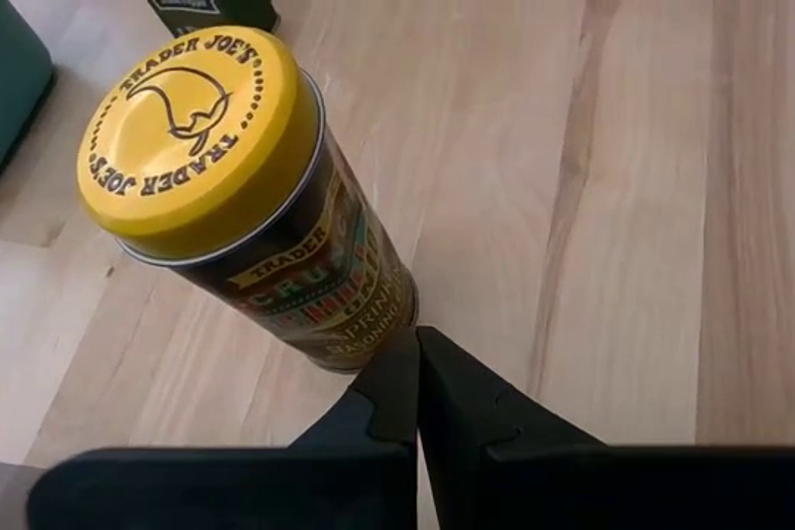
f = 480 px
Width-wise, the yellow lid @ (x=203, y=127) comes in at 4.4 centimetres.
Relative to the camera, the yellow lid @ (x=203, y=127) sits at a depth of 8.4 centimetres.
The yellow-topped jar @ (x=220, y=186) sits 7.7 centimetres from the camera.
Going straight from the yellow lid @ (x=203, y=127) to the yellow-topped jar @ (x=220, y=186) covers 1.4 centimetres.
